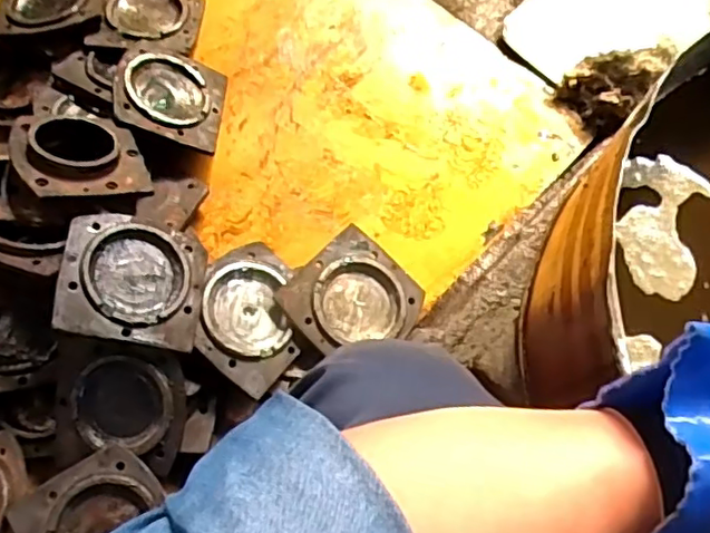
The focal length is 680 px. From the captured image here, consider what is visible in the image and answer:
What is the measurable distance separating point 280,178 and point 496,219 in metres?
0.311

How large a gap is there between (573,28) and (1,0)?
93.1 cm

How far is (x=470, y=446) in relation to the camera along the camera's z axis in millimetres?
266

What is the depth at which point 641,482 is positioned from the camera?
27.4cm

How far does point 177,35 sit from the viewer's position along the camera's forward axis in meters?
1.049

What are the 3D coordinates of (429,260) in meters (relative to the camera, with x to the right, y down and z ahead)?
(0.100, -0.008, 0.924)

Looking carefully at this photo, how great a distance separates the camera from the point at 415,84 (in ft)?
3.423

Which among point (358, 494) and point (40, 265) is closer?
point (358, 494)

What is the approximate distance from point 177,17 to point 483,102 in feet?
1.659

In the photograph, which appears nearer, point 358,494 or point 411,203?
point 358,494

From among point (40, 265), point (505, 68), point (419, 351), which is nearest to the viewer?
point (419, 351)

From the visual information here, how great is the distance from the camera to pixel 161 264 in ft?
2.693

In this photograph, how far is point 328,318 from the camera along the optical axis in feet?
2.826

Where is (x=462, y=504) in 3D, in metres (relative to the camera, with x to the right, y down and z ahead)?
(0.039, 0.088, 0.254)

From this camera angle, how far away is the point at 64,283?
2.515ft

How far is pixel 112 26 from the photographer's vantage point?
1.057 meters

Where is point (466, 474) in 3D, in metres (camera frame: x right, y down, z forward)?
(0.042, 0.078, 0.260)

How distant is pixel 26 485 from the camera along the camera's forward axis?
817 millimetres

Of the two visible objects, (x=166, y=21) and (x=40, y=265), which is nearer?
(x=40, y=265)

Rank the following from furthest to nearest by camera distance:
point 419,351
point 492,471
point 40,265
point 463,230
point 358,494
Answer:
point 463,230 → point 40,265 → point 419,351 → point 492,471 → point 358,494

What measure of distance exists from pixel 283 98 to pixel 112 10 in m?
0.320

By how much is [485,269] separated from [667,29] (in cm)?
49.5

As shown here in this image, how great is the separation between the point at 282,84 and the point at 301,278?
35.1 centimetres
